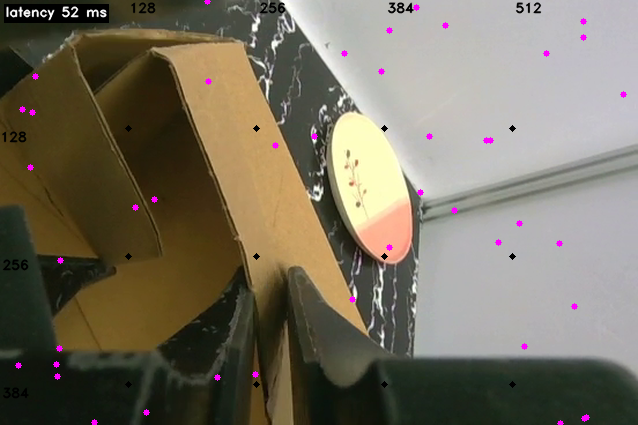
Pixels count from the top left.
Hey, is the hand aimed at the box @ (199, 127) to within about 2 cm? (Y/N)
N

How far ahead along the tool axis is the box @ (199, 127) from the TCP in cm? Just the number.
0.9

